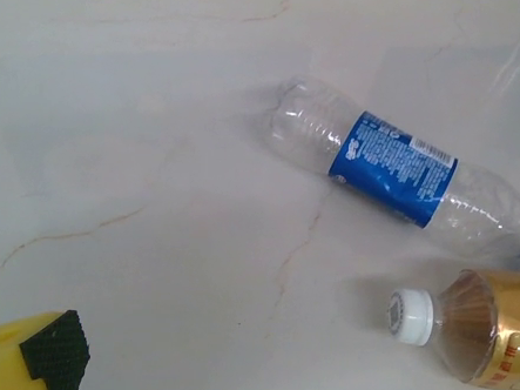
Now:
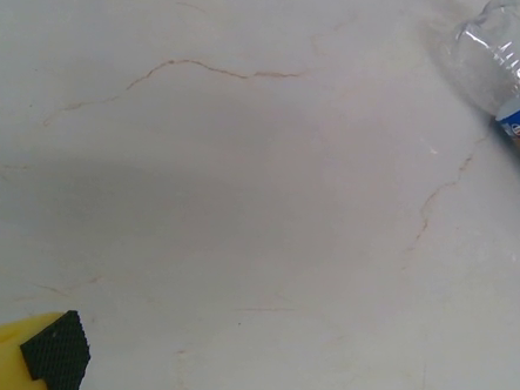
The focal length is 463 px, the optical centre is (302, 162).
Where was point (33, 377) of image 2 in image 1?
on the gripper
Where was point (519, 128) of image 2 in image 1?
[341, 177]
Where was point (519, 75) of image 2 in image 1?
[325, 136]
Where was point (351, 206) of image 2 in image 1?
[205, 300]
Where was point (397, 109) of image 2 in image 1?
[237, 202]
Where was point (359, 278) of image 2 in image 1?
[223, 360]
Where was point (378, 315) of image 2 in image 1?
[247, 386]
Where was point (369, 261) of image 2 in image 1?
[230, 342]
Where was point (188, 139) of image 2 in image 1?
[46, 301]
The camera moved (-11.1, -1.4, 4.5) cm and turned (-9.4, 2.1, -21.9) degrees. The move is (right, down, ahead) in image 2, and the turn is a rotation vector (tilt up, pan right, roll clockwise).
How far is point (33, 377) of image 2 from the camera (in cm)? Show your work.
Match in image 1: it moves with the camera, so can't triangulate
Estimated depth ≈ 8.1 cm
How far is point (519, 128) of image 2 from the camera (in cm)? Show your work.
Match in image 1: (341, 177)
Lens distortion: small
With the camera's turn undone = (341, 177) rotated by (9.4, -2.1, 21.9) degrees = (330, 113)
Disparity in x = 330 - 519 = -189 px
Pixels from centre = 330 - 302 = 28 px
Depth = (focal length × move right - pixels from centre × move ahead) / disparity = (463 × (-11.1) - 28 × 4.5) / (-189) = (-5139.3 - 126) / (-189) = -5265.3 / (-189) = 27.9 cm
